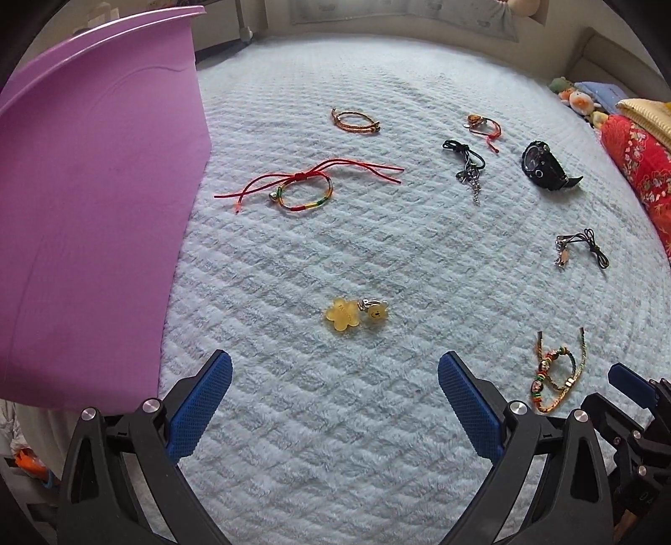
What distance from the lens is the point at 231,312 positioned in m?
0.16

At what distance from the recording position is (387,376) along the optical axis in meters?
0.14

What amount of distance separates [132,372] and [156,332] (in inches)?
1.51

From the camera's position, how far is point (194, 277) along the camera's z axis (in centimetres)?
17.5

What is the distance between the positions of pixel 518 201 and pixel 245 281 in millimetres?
274

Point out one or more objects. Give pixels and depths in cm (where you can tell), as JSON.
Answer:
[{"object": "purple bin", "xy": [92, 210]}, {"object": "red cord bracelet", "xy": [302, 189]}, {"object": "yellow flower charm", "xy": [357, 315], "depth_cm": 15.9}, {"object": "thin orange bracelet", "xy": [355, 122]}]

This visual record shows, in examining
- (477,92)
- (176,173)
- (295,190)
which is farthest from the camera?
(477,92)

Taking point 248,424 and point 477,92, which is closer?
point 248,424

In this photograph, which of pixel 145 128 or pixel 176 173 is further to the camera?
pixel 176 173

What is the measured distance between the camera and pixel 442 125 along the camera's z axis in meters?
0.28

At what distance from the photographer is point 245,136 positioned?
0.27 metres

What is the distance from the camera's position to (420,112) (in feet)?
0.98

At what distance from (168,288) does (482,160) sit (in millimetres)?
330

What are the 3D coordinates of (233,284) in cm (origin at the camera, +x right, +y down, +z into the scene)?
(-7.2, 0.3, 17.2)

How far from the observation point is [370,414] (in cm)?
13.2

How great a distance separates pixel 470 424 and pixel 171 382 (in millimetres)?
173

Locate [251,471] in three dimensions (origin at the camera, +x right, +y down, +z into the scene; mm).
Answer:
(-49, 111, 114)

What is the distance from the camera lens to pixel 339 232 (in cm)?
19.1
